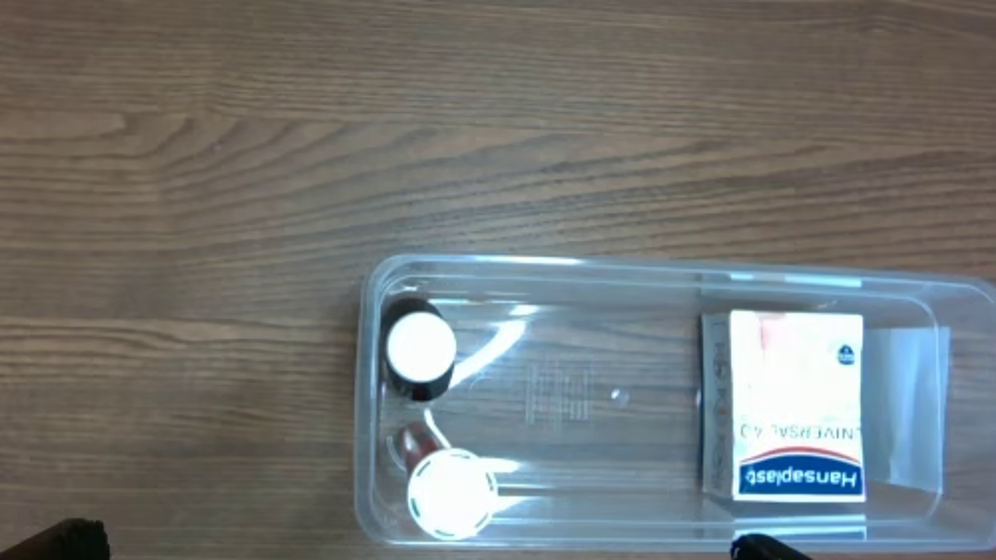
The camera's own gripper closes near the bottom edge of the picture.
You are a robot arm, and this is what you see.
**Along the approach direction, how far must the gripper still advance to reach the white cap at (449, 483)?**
0.122 meters from the fingertips.

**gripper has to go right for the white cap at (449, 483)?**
yes

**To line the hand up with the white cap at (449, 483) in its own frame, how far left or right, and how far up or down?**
You'd move 0.013 meters right and 0.086 meters down.

